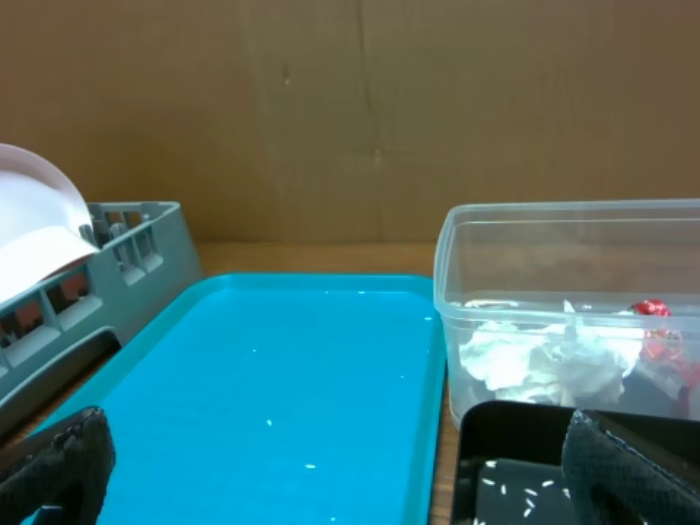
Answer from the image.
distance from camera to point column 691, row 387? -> 0.268 meters
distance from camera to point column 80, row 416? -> 0.085 meters
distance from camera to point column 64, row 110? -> 0.708 meters
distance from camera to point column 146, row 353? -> 0.458 meters
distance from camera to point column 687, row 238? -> 0.405 meters
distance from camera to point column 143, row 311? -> 0.503 meters
